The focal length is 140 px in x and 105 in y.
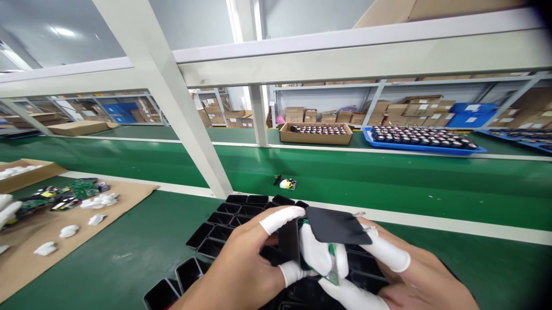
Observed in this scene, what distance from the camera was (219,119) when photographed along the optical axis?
338.8cm

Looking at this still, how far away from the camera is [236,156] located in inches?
28.09

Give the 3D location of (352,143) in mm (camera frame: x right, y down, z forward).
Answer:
(454, -81, 776)

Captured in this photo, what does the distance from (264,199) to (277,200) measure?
3.5 cm

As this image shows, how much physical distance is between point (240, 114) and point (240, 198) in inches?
131.00

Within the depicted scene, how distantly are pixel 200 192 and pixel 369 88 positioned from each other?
141.96 inches

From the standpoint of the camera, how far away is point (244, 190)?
470 mm

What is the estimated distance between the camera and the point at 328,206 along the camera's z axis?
33.1 cm

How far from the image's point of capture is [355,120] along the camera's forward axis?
2.944m

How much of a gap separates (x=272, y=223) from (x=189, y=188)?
0.456 metres

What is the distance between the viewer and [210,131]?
229.1 centimetres

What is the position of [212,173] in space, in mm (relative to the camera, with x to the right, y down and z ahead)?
(-155, 66, 341)

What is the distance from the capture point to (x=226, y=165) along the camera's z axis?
0.640 metres

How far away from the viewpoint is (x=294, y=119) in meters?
3.104

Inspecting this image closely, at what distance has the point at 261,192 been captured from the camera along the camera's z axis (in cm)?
45.5

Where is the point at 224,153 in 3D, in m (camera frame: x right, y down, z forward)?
(-0.274, -0.003, 0.754)

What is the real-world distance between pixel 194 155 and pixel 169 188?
31.1cm

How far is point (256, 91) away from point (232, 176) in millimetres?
486
